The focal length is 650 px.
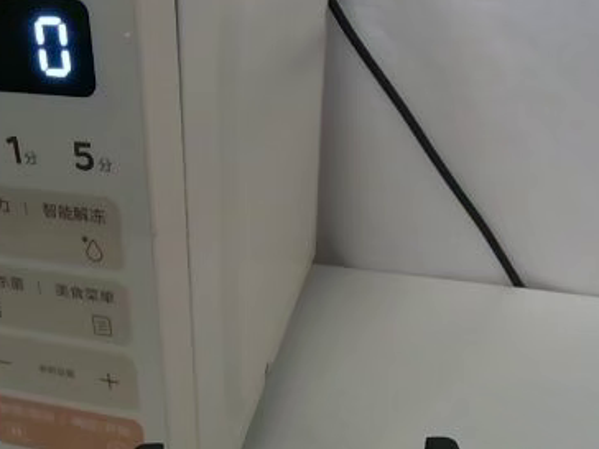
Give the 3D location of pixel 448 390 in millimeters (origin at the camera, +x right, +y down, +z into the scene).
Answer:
(88, 99, 383)

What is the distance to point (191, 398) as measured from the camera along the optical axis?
221mm

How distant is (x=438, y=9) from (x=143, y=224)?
11.96 inches

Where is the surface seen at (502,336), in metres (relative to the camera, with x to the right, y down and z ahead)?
(0.135, 0.075, 0.436)

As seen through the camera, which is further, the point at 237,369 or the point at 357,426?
the point at 357,426

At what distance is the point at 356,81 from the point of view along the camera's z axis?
0.451 meters

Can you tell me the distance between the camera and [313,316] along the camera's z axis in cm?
45.3

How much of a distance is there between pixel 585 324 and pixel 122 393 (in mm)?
353

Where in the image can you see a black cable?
(422, 143)

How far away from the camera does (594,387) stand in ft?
1.282

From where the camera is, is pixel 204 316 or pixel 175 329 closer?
pixel 175 329

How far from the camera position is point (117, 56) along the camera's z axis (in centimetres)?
15.8

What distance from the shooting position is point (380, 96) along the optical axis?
452 millimetres

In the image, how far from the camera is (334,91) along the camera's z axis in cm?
45.8

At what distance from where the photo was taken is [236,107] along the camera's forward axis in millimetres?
236

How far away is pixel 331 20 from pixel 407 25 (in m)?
0.049

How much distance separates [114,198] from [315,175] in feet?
0.951

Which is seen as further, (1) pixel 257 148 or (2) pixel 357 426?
(2) pixel 357 426
